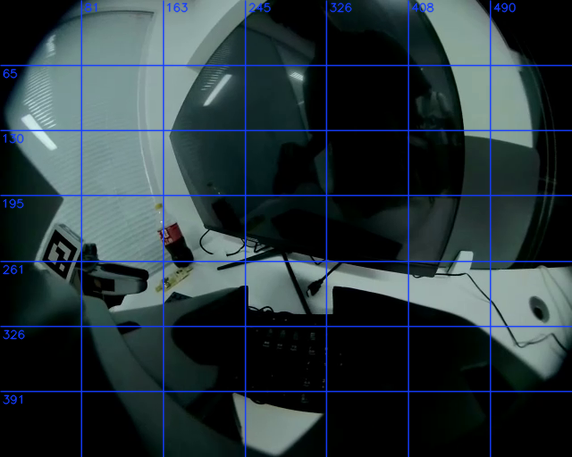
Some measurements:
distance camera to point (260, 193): 0.205 metres
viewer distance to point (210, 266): 0.416 metres
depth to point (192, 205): 0.583 metres
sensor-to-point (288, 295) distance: 0.257 metres
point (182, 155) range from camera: 0.315 metres
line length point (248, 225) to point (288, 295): 0.166 metres
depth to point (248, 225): 0.272 metres
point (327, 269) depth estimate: 0.301 metres
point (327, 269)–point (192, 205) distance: 0.658 metres
